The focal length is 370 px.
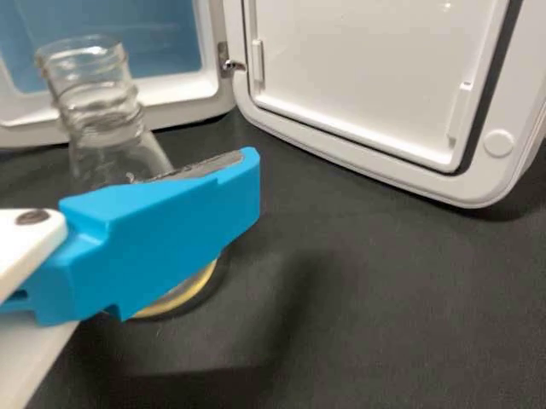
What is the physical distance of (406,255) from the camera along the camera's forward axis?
0.756ft

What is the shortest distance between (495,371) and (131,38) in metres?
0.477

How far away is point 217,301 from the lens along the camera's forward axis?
210 mm

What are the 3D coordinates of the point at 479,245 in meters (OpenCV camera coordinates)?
(0.130, 0.025, 0.234)

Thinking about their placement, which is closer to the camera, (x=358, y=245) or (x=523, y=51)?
(x=523, y=51)

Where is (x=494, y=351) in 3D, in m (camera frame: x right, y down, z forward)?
(0.107, 0.070, 0.179)

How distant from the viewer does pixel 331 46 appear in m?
0.273

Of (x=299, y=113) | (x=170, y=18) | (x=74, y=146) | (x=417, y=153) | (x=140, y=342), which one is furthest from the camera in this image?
(x=170, y=18)

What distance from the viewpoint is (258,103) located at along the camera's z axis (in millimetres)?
355

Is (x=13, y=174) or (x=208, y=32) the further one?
(x=208, y=32)

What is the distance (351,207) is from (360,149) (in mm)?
49

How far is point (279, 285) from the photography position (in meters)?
0.217

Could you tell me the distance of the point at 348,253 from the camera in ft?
0.769

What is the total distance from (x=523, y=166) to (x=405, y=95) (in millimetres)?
81

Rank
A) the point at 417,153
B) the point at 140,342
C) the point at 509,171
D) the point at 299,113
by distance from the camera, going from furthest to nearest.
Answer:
the point at 299,113 → the point at 417,153 → the point at 509,171 → the point at 140,342

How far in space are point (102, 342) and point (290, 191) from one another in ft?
0.535

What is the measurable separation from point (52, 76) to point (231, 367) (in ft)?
0.496

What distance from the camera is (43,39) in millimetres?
485

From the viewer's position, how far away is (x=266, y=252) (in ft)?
0.783

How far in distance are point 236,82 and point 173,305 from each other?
0.791 ft

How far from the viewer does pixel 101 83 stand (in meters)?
0.156

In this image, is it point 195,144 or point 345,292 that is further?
point 195,144

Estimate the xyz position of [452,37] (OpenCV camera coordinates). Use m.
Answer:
(0.102, -0.094, 0.210)
